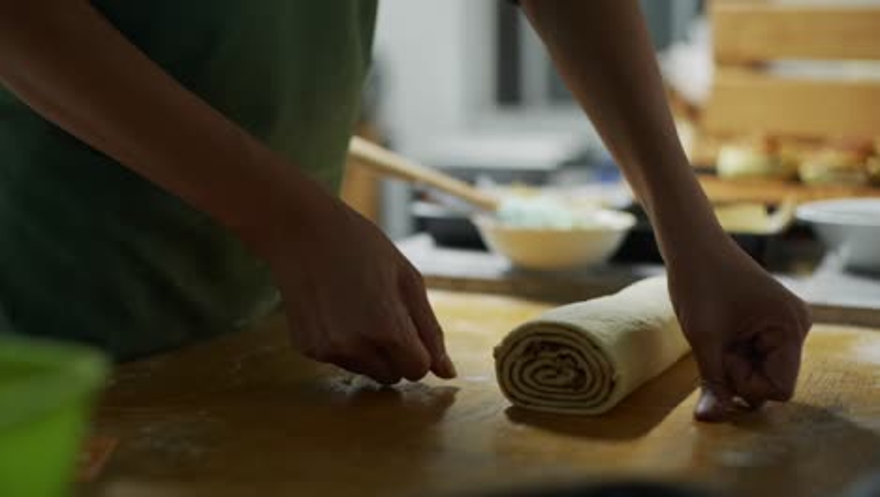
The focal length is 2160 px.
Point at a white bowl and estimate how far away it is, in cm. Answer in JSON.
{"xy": [557, 241], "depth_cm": 225.2}
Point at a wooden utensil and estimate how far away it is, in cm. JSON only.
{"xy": [416, 174], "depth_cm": 237.8}
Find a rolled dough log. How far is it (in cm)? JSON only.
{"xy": [591, 351], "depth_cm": 168.5}
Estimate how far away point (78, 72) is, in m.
1.59
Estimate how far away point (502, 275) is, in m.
2.26
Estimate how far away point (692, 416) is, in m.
1.65
